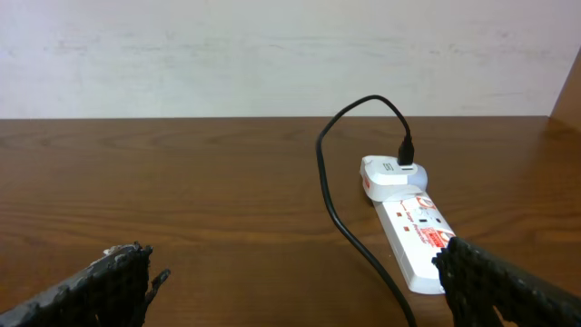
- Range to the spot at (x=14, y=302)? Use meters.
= 0.263
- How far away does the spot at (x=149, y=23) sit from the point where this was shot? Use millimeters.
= 524
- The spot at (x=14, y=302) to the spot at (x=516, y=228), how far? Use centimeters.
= 52.3
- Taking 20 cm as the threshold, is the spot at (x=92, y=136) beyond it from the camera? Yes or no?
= yes
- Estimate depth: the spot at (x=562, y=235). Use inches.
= 13.1
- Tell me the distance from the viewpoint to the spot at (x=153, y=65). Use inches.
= 22.1
